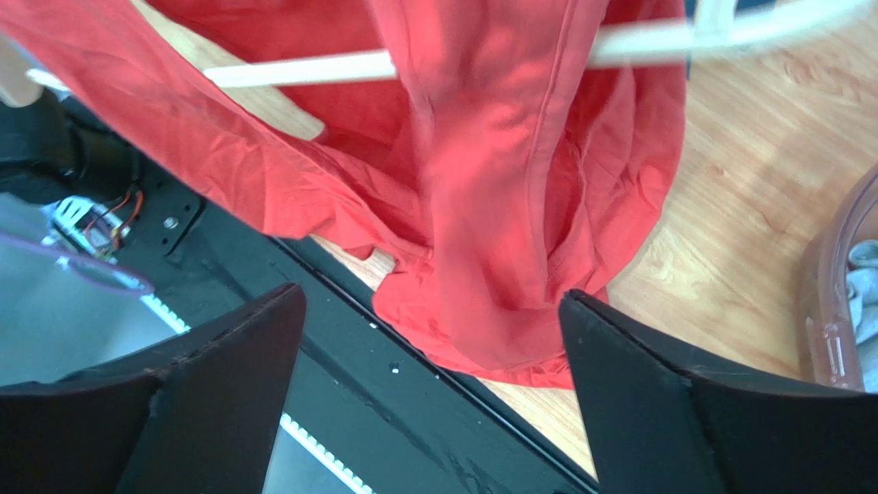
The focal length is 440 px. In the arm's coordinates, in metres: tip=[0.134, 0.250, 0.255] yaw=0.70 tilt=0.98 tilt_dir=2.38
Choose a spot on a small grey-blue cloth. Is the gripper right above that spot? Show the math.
Small grey-blue cloth: at (864, 252)
Spot straight below the gripper: (479, 289)
Offset right in the picture ~ 0.270 m
Offset up in the picture ~ 0.025 m
Picture right, in the arm's axes = (cos(yaw), sin(yaw)) = (cos(0.70), sin(0.70)) = (0.765, 0.644)
Picture up, in the arm's axes = (-sin(yaw), cos(yaw)) = (-0.644, 0.765)
Move = offset right * picture right + offset up * picture up = 0.270 * (0.765, 0.644) + 0.025 * (-0.644, 0.765) = (0.190, 0.193) m
Goal = tip + move = (0.134, 0.250) + (0.190, 0.193) = (0.324, 0.443) m
Distance to move = sqrt(0.190**2 + 0.193**2) = 0.271 m
Lined up (within 0.02 m)? 0.271 >= 0.02, so no
